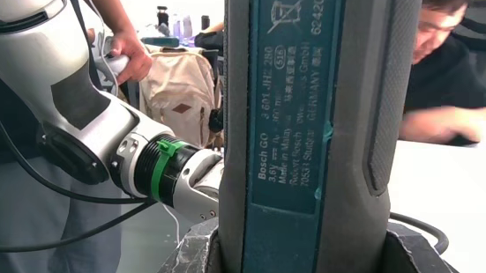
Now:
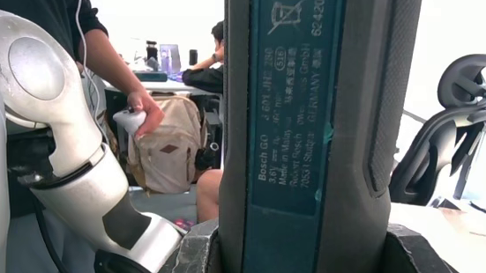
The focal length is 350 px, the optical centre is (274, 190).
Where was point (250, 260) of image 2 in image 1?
on the gripper
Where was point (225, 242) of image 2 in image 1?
on the gripper
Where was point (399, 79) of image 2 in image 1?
on the gripper
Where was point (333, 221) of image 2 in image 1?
on the gripper
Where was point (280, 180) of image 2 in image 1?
moved
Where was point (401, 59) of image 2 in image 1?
on the gripper
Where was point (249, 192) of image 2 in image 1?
on the gripper
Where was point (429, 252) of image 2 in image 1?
on the gripper
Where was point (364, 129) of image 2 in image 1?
on the gripper
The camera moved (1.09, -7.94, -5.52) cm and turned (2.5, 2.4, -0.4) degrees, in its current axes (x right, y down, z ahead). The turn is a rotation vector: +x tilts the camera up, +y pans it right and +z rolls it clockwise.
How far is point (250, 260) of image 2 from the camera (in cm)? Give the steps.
Match in image 1: it moves with the camera, so can't triangulate
Estimated depth: about 7.2 cm
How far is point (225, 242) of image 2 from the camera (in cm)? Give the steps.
Match in image 1: it moves with the camera, so can't triangulate
Estimated depth: about 7.5 cm
